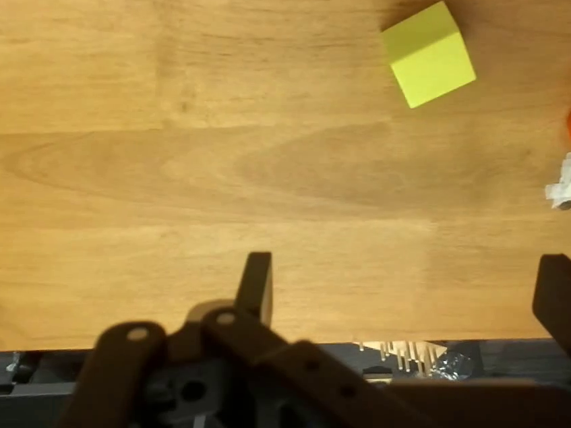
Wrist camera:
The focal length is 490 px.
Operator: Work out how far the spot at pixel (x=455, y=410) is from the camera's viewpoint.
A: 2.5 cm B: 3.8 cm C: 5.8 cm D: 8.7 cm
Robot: D
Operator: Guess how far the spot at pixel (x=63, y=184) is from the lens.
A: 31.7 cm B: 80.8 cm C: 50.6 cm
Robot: A
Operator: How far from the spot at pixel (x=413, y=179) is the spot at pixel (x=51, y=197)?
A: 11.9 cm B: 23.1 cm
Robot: B
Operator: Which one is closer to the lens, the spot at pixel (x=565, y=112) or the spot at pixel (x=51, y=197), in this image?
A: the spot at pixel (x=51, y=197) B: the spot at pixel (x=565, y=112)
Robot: B
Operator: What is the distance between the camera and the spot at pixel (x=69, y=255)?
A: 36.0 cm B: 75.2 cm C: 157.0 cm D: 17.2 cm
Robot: A
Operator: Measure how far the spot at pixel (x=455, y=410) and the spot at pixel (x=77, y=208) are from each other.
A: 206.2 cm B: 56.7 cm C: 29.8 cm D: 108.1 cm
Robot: C
